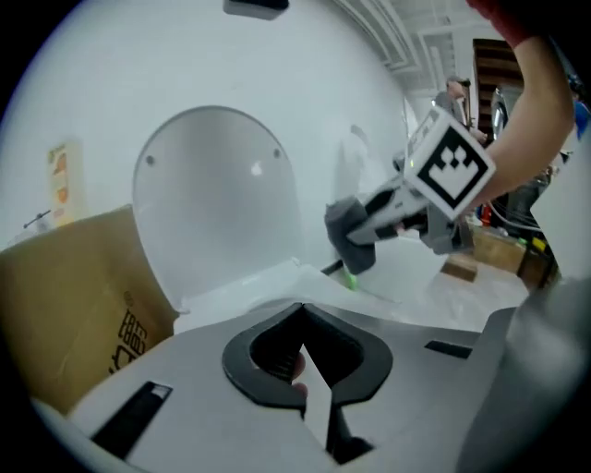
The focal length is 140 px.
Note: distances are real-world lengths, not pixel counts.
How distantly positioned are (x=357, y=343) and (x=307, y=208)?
2.301 feet

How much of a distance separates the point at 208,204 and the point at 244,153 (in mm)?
138

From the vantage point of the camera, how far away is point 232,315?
23.8 centimetres

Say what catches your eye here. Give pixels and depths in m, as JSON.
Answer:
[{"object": "lid", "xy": [217, 195], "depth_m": 0.260}]

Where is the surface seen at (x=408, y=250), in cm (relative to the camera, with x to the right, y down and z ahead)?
(51.1, 7.2, 55.1)

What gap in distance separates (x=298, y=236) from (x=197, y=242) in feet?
0.822

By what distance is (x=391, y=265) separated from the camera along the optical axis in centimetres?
63.1

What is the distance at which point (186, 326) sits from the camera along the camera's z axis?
0.643 feet

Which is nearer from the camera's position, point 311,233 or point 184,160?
point 184,160

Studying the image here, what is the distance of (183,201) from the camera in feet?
0.718

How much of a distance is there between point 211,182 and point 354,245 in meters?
0.294

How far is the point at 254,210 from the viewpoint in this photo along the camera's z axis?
312mm

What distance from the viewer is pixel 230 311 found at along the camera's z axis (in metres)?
0.244

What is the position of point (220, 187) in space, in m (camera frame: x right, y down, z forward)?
(-0.165, -0.100, 0.261)

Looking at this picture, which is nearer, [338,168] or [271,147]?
[271,147]

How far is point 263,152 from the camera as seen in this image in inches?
11.64

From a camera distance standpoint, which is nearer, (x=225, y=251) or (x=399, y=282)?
(x=225, y=251)

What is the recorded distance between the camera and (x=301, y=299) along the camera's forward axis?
11.19 inches
